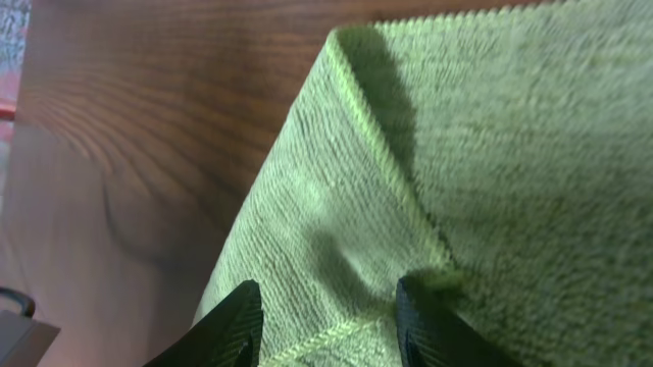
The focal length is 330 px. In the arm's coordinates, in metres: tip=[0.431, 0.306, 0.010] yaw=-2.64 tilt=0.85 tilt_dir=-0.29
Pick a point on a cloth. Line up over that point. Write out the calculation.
Cloth: pixel (459, 161)
Where the gripper would land: (345, 297)
Gap right in the image ≈ 0.036 m
Gap up in the image ≈ 0.039 m
Image right, in the arm's axes = (cos(yaw), sin(yaw)) = (cos(-2.64), sin(-2.64)) = (-0.877, -0.481)
Image up, in the arm's axes = (-sin(yaw), cos(yaw)) = (0.481, -0.877)
Move = gap right * image right + gap up * image up = 0.036 * (-0.877, -0.481) + 0.039 * (0.481, -0.877) = (-0.013, -0.052) m
New position = tip + move = (0.431, 0.306) + (-0.013, -0.052) = (0.418, 0.254) m
Length of the move = sqrt((-0.013)^2 + (-0.052)^2) = 0.054 m
Lined up before moving (within 0.02 m)? 0.054 >= 0.02, so no
